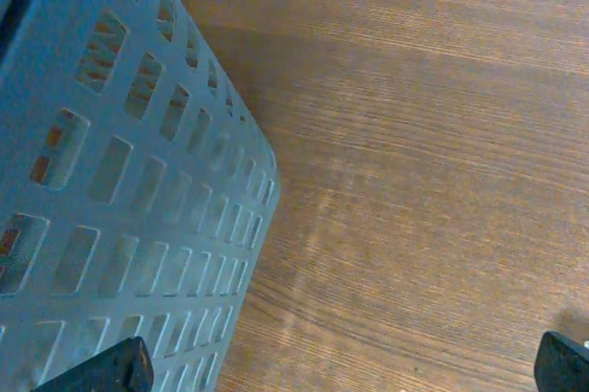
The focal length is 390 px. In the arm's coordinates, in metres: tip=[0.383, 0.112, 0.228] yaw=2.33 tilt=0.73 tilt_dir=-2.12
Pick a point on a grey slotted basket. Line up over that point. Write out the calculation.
Grey slotted basket: pixel (118, 174)
Going straight down, the gripper lands at: (409, 330)
Offset right in the image ≈ -0.100 m
Offset up in the image ≈ 0.063 m
Image right, in the arm's axes = (cos(yaw), sin(yaw)) = (cos(2.33), sin(2.33)) = (-0.688, 0.725)
Image up, in the arm's axes = (-sin(yaw), cos(yaw)) = (-0.725, -0.688)
Move = offset right × image right + offset up × image up = -0.100 × (-0.688, 0.725) + 0.063 × (-0.725, -0.688) = (0.023, -0.116) m
Goal = tip + move = (0.383, 0.112) + (0.023, -0.116) = (0.406, -0.004) m
Length of the move = √(0.023² + (-0.116)²) = 0.118 m
Lined up before the move (within 0.02 m)? 0.118 ≥ 0.02, so no
